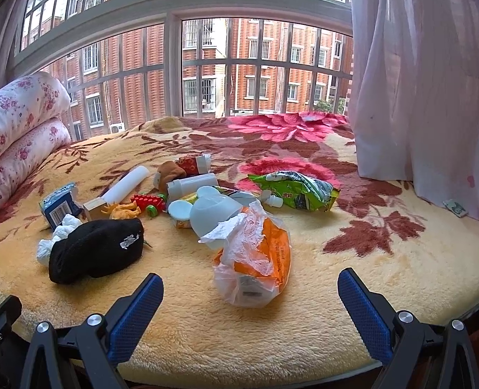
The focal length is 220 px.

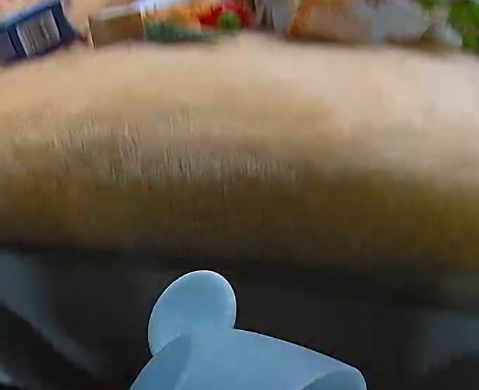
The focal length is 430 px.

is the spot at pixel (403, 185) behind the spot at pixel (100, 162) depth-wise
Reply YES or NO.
NO
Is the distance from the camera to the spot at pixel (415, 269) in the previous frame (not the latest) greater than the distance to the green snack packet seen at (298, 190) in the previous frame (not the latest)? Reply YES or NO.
NO
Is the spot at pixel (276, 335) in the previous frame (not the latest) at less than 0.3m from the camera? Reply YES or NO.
YES
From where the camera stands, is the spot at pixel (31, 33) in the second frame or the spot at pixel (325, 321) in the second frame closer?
spot at pixel (325, 321) in the second frame
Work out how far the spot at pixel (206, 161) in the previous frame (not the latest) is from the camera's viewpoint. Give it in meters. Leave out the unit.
0.392
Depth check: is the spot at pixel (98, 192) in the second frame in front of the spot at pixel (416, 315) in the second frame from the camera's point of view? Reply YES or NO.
YES
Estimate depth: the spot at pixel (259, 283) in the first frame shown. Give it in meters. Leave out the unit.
0.154
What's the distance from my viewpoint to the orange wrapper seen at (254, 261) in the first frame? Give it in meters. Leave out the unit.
0.163
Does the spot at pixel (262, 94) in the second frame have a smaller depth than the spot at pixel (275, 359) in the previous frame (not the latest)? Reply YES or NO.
NO
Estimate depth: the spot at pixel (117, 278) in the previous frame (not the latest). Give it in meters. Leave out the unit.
0.188
